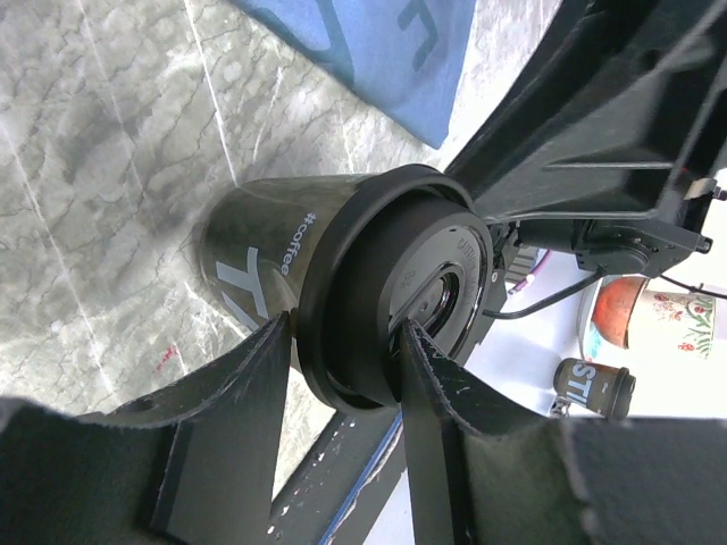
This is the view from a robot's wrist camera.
Input: Estimate the depth separation of the spot at (723, 349) relative to the spot at (347, 162).
Output: approximately 407 millimetres
Input: the spot at (610, 241) or the cup @ (274, 256) nearer to camera
Output: the cup @ (274, 256)
Input: Estimate the camera's range to the spot at (671, 117).
Output: approximately 160 millimetres
Input: The spot at (507, 307) — depth?
Output: approximately 489 millimetres
